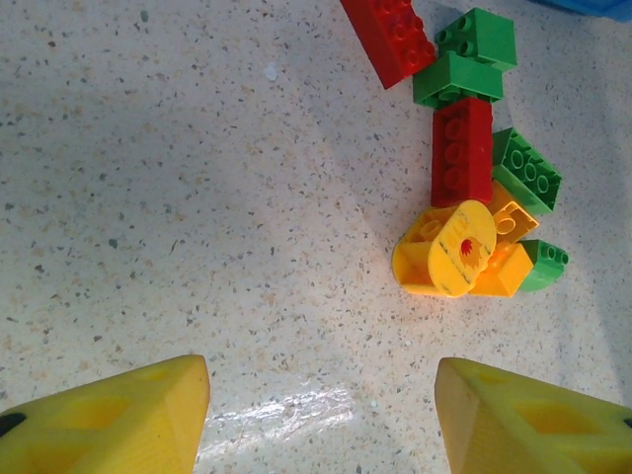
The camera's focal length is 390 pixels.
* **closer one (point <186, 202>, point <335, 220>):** point <186, 202>
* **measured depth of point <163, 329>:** 6.7 in
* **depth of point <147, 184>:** 6.8 in
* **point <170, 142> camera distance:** 7.0 in
